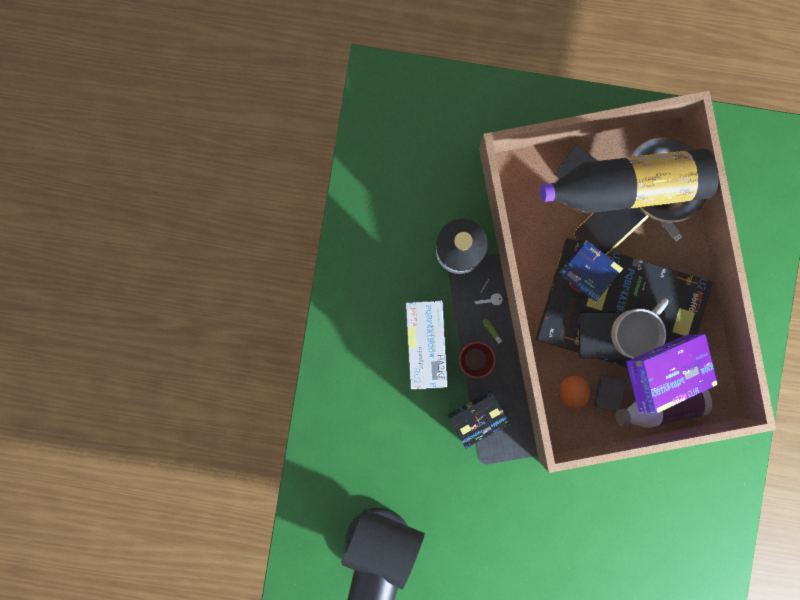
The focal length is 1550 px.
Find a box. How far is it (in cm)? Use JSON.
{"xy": [671, 373], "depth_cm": 268.5}
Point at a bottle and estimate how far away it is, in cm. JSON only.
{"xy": [636, 181], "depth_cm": 264.5}
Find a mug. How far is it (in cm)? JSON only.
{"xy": [639, 331], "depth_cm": 281.0}
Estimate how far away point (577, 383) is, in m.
2.85
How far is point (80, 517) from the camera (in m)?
3.59
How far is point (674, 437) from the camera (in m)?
2.76
